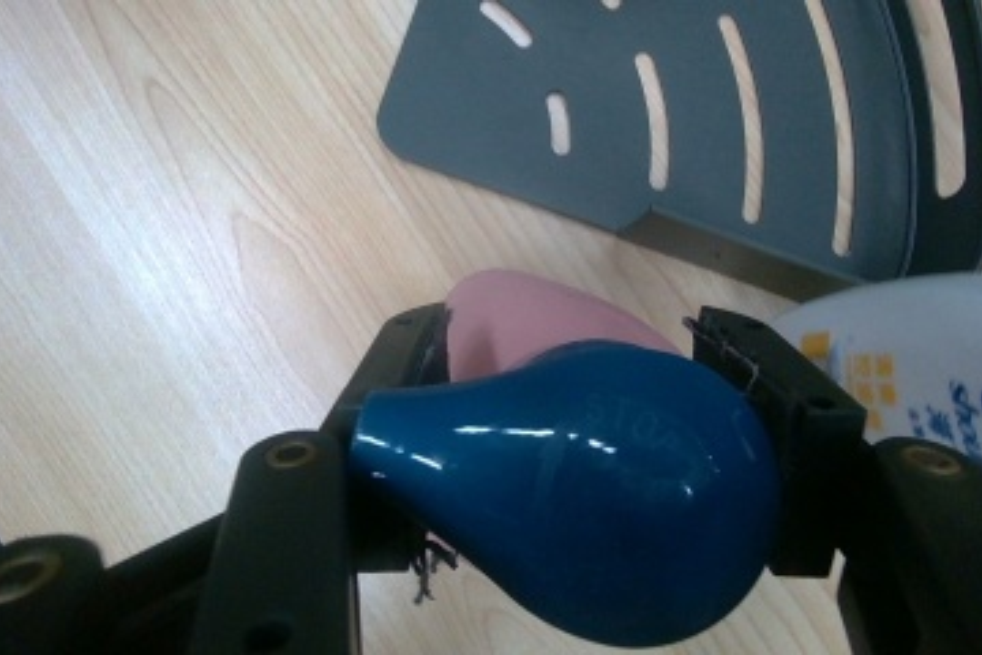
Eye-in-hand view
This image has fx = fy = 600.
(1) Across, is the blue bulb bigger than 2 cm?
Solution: yes
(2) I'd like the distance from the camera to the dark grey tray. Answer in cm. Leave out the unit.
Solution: 22.7
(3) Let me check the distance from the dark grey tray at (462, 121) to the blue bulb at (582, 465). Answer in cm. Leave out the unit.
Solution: 18.6
